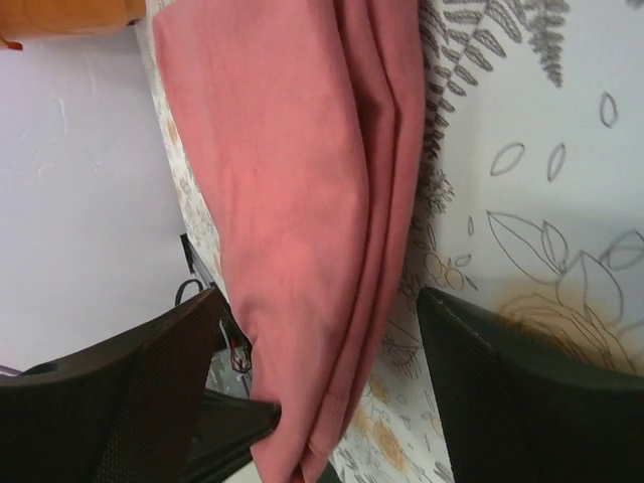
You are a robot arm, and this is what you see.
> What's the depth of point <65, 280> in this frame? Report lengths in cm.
Maybe 75.4 centimeters.
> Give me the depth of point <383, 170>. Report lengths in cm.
About 11.9 centimeters.
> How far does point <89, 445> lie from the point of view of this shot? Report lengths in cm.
6.6 centimeters or so.
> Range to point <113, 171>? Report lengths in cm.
72.6 centimeters, roughly.
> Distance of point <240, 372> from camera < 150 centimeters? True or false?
True.
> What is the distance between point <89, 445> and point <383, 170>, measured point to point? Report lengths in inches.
Somewhere around 3.8 inches.
